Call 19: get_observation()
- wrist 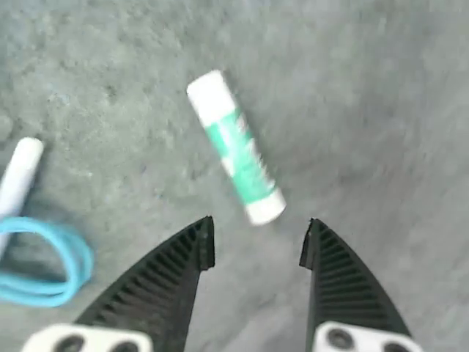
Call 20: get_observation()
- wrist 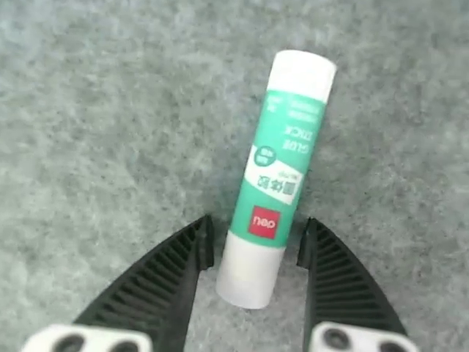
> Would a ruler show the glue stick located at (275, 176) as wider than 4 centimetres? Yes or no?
no
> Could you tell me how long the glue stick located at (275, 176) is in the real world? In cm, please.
8.7 centimetres
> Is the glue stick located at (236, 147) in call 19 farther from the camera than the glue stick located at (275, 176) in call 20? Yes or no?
yes
